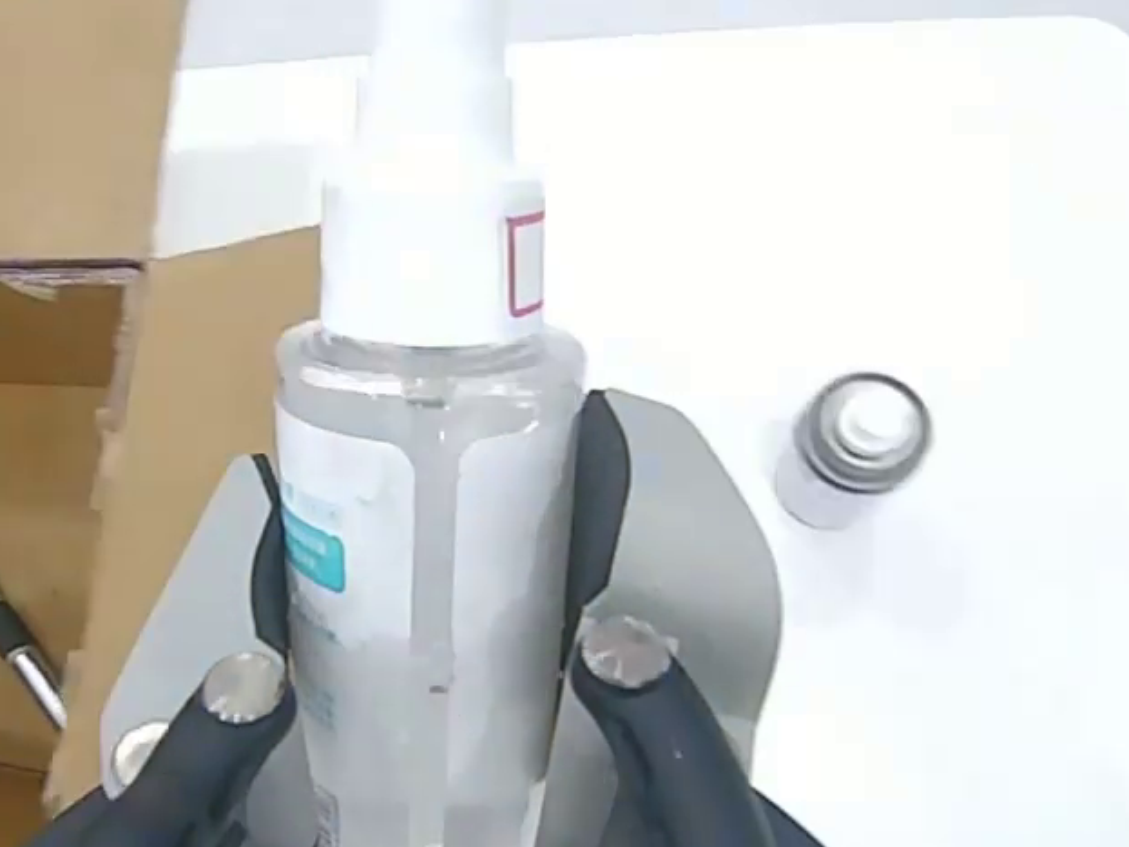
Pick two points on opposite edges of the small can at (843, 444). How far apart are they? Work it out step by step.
True span: about 4.1 cm
Endpoints: (806, 407), (889, 490)
Span in pixels = sqrt((889 - 806)^2 + (490 - 407)^2) = 117 px
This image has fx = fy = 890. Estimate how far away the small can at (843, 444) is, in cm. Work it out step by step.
Distance = focal length * true span / span in pixels = 890 * 4.1 / 117 = 31.2 cm
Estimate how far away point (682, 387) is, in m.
0.424
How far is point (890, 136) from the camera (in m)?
0.426
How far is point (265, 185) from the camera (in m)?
0.514
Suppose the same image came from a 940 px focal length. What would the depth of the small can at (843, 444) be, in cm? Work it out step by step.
Distance = focal length * true span / span in pixels = 940 * 4.1 / 117 = 32.9 cm
